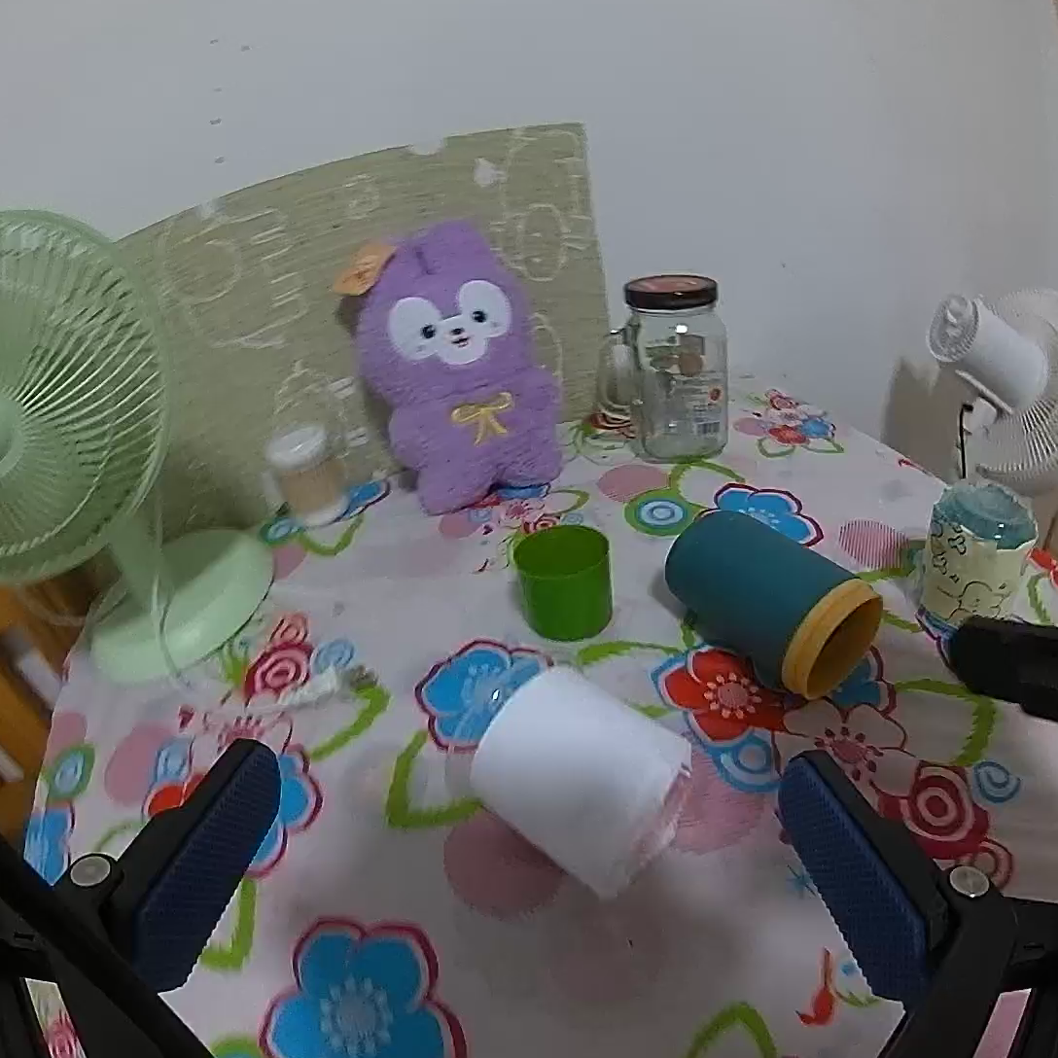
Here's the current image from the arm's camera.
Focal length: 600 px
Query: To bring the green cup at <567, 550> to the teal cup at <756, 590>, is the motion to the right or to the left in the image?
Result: Right
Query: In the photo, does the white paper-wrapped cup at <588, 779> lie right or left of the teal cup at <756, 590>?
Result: Left
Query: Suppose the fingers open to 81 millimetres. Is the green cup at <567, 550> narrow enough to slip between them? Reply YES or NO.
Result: YES
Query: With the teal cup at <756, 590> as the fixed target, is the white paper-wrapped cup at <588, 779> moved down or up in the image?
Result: Up
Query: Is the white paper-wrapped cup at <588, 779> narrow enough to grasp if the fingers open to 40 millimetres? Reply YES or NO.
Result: NO
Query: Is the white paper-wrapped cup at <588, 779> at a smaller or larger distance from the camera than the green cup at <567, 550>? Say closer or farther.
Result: Closer
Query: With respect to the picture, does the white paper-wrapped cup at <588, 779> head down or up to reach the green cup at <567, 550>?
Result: Up
